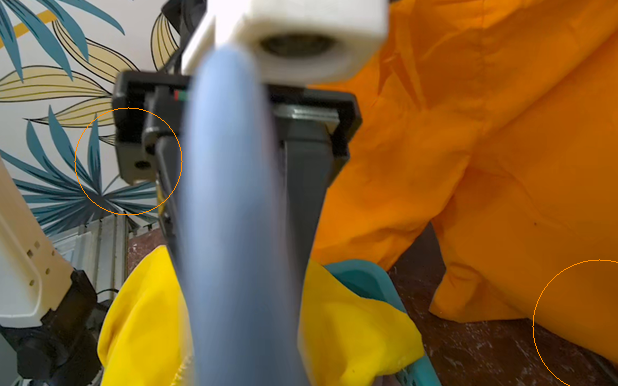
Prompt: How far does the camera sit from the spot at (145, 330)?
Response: roughly 249 millimetres

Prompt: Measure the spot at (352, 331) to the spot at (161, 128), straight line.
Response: roughly 245 millimetres

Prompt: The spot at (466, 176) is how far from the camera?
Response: roughly 435 millimetres

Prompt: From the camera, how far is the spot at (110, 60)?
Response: roughly 544 millimetres

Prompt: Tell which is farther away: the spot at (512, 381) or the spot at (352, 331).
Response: the spot at (512, 381)

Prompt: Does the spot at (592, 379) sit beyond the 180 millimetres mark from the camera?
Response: yes

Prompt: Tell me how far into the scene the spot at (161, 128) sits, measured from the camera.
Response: roughly 115 millimetres

